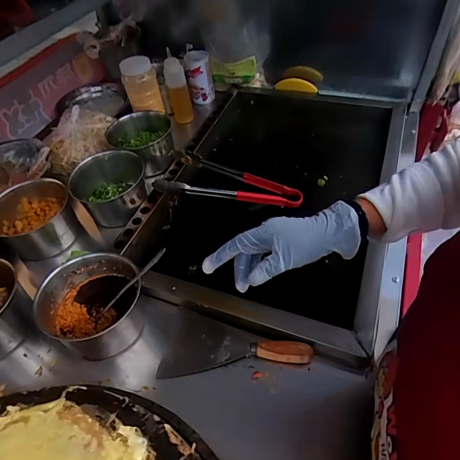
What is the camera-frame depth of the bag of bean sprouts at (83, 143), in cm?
81.0
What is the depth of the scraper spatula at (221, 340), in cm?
51.3
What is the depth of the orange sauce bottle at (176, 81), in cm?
86.1
